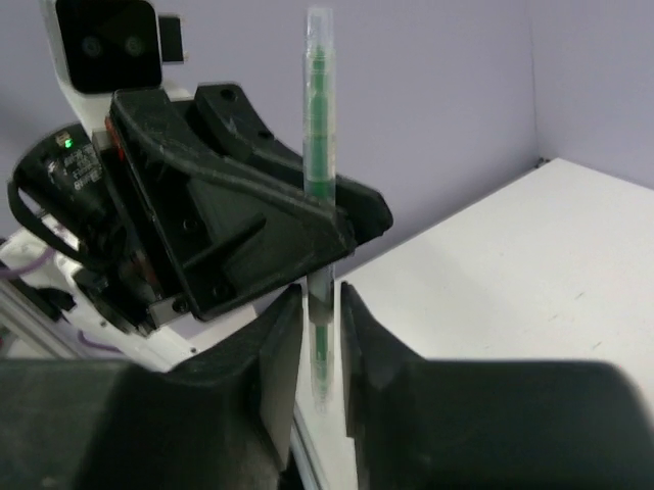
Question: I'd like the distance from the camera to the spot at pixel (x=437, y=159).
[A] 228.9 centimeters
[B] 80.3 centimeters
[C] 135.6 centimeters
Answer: B

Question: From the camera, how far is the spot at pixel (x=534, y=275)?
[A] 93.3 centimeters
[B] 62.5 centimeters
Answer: B

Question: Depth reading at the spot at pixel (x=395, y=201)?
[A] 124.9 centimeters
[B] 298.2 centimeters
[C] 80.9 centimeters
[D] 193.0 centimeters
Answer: C

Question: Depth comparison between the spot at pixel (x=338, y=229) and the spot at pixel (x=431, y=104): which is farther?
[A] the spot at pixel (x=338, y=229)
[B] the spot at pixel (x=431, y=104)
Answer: B

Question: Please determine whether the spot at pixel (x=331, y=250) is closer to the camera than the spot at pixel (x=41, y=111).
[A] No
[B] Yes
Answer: B

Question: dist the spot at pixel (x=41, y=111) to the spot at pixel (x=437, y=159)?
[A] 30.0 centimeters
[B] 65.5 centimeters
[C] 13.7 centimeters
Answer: B

